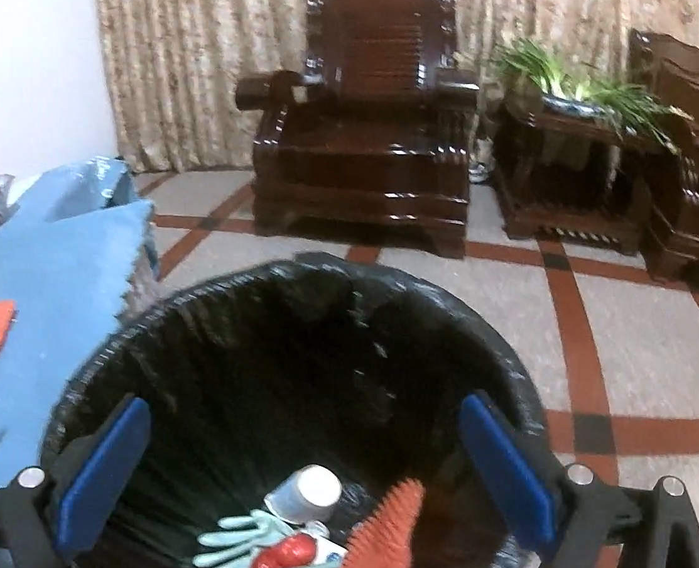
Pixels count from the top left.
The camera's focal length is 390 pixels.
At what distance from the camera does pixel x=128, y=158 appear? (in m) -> Approximately 2.33 m
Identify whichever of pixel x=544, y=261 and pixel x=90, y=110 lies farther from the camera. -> Pixel x=90, y=110
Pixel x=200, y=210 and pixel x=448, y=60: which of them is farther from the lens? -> Pixel x=200, y=210
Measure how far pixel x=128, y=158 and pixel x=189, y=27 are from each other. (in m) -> Approximately 1.06 m
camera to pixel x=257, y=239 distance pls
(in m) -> Approximately 1.47 m
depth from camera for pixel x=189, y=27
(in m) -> Approximately 1.78 m
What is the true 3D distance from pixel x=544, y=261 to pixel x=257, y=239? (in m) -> Approximately 1.09 m
